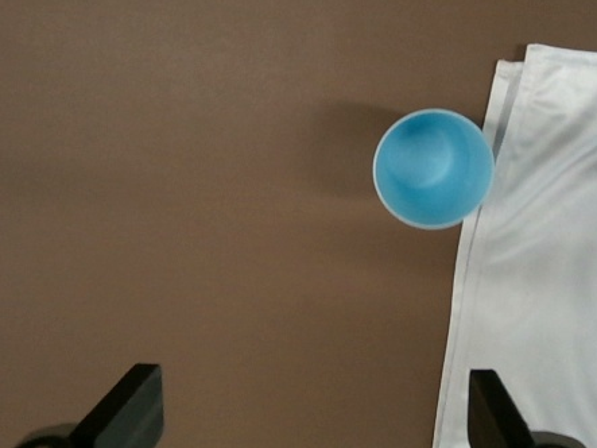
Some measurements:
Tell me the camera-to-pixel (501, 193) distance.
400 mm
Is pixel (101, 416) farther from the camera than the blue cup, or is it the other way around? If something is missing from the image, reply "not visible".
the blue cup
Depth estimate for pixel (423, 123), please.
380 mm
